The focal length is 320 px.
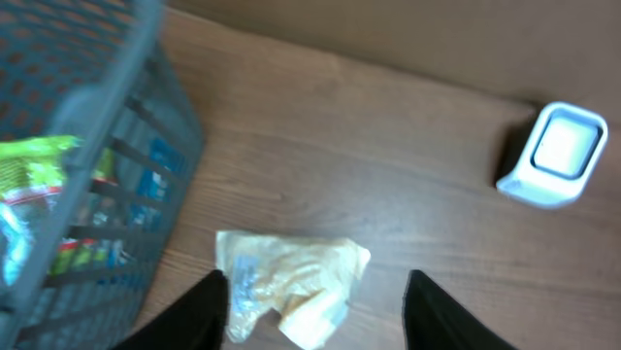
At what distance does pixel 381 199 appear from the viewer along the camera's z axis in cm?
48.1

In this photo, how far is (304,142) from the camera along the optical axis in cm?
50.2

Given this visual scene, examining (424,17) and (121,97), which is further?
(424,17)

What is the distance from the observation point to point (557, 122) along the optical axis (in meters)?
0.42

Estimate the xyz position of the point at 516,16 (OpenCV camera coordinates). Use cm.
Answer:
(25.5, -19.9, 38.7)

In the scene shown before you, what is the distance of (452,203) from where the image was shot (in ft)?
1.57

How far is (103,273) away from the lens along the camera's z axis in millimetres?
294

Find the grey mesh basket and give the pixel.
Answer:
(146, 122)

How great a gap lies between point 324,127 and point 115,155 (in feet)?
1.04

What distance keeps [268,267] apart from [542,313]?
39.5 cm

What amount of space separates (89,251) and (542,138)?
537 millimetres

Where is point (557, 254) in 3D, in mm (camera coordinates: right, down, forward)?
(365, 116, 463)

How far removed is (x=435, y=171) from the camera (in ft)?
1.61

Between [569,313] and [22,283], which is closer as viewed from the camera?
[22,283]

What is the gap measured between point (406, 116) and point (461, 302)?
29.2 centimetres

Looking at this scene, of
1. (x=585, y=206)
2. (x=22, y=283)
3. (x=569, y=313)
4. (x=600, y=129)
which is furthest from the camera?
(x=585, y=206)

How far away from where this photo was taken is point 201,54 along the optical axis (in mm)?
538

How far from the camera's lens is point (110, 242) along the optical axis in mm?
289
